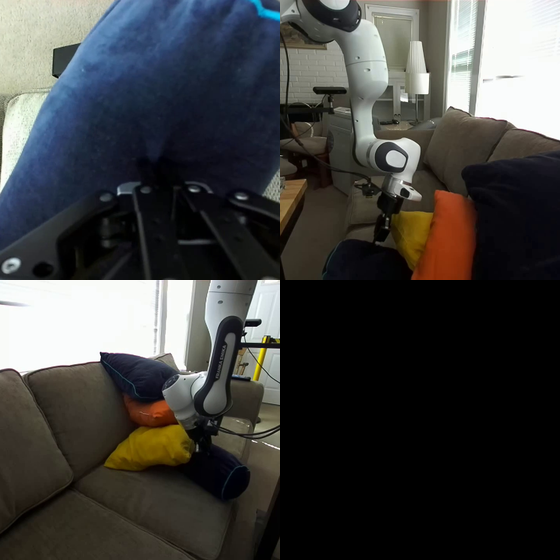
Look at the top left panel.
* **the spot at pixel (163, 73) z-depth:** 144 millimetres
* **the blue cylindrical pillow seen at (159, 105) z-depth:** 147 millimetres
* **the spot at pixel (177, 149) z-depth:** 154 millimetres
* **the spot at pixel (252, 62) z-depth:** 144 millimetres
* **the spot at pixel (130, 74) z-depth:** 146 millimetres
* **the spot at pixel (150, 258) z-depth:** 78 millimetres
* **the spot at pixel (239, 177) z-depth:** 162 millimetres
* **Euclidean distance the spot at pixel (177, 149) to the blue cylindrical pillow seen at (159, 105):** 26 millimetres
